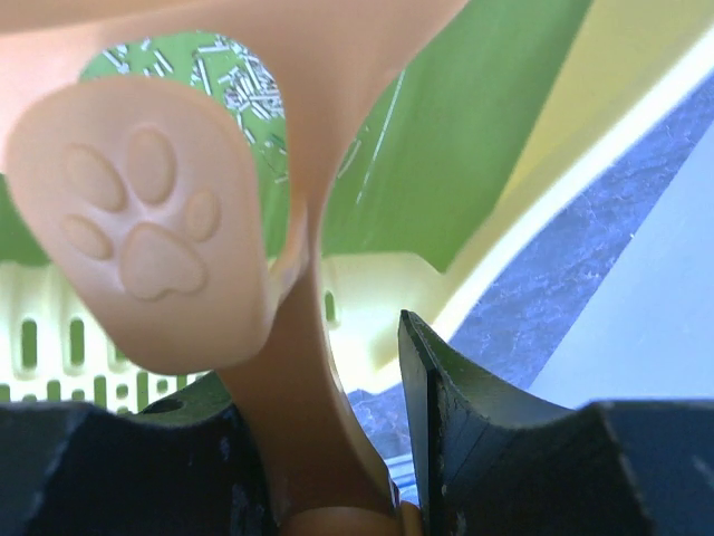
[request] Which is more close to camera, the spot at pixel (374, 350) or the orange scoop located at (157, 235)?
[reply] the orange scoop located at (157, 235)
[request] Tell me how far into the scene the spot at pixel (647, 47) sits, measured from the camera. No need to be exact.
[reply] 10 cm
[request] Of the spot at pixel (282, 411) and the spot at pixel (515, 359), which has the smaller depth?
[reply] the spot at pixel (282, 411)
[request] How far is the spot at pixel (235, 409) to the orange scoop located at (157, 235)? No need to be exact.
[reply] 4 cm
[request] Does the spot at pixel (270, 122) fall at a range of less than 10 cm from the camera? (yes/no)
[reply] no
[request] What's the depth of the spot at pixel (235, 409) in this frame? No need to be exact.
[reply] 7 cm
